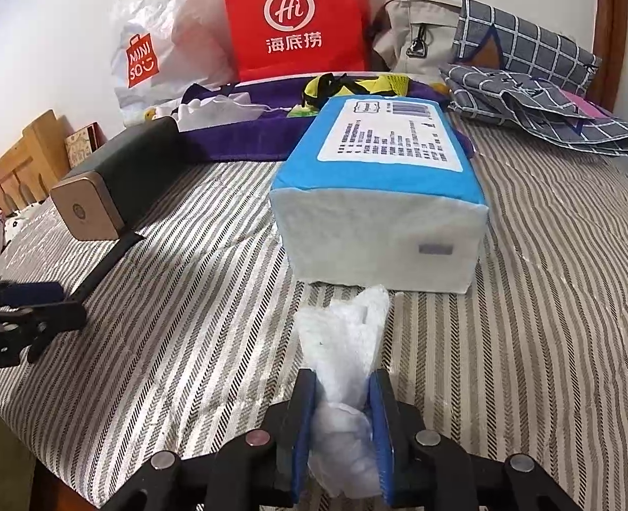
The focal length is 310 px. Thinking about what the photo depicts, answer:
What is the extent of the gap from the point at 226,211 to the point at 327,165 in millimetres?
122

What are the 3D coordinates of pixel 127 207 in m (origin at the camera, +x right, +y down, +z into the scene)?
(-0.157, -0.045, 0.227)

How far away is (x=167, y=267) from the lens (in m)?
0.190

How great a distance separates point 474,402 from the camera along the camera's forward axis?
10.5 centimetres

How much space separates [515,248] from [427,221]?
9.4cm

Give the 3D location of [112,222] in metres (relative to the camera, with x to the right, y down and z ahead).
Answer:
(-0.164, -0.033, 0.215)

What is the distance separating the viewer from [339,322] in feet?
0.451

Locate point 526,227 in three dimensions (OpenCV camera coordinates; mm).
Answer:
(146, -25, 180)

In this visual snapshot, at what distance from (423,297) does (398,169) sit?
0.065 m

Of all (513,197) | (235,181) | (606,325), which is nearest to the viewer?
(606,325)

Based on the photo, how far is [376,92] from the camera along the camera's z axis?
0.865ft

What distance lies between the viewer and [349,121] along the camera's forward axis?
0.170 metres

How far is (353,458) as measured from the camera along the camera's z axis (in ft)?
0.298

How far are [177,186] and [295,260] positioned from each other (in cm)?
19.3

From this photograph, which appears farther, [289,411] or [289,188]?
[289,188]

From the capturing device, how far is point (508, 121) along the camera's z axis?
30.1cm

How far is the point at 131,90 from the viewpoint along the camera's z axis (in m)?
0.478

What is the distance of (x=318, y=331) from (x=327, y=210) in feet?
0.171

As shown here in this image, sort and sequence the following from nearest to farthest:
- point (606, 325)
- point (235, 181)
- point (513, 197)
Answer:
point (606, 325) < point (513, 197) < point (235, 181)

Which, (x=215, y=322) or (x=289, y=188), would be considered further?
(x=215, y=322)

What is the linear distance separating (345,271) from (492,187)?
0.524ft

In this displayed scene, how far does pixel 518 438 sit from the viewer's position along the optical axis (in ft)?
0.294

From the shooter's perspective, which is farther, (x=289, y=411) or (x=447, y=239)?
(x=447, y=239)
